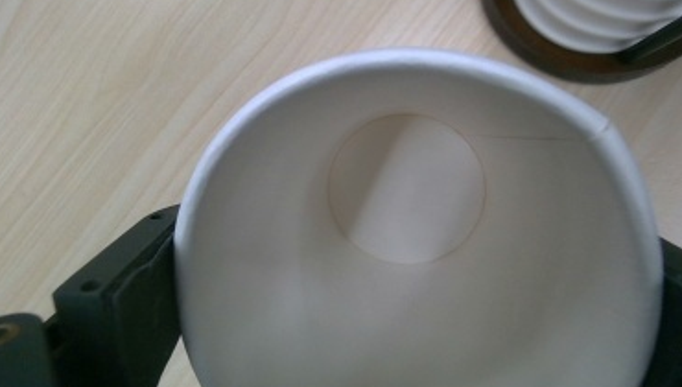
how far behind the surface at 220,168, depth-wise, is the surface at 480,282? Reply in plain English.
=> The depth gap between the surface at 220,168 and the farther surface at 480,282 is 32 millimeters.
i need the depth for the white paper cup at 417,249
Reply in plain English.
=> The depth of the white paper cup at 417,249 is 131 millimeters.
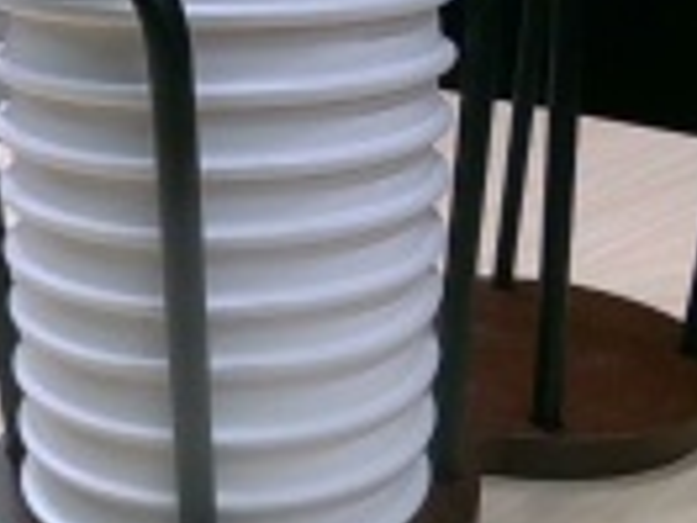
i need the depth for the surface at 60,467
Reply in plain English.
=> The depth of the surface at 60,467 is 215 millimeters.
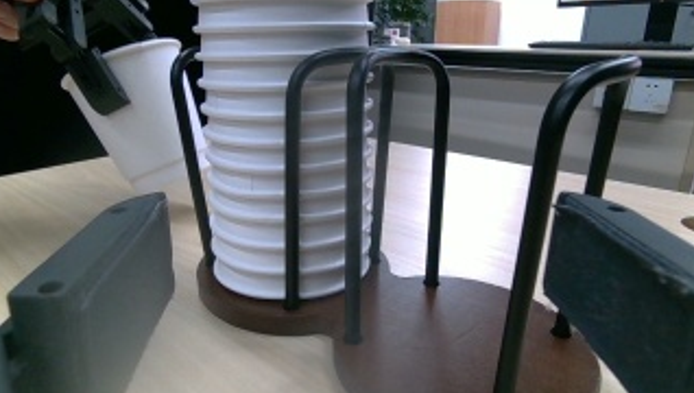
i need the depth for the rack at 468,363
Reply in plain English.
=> The depth of the rack at 468,363 is 193 millimeters.
